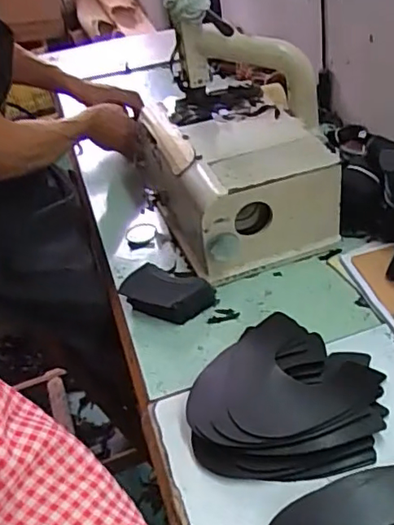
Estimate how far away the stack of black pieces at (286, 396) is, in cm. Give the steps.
Endpoints: (185, 409), (388, 410)
Real span ≈ 24.7 cm
Span in the image = sqrt((388 - 185)^2 + (410 - 409)^2) = 203 px
Focal length ≈ 570 px
Depth = focal length * real span / span in the image = 570 * 24.7 / 203 = 69.4 cm
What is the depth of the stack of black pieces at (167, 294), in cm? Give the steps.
Endpoints: (123, 280), (213, 305)
Real span ≈ 13.6 cm
Span in the image = sqrt((213 - 123)^2 + (305 - 280)^2) = 93 px
Depth = focal length * real span / span in the image = 570 * 13.6 / 93 = 83.4 cm
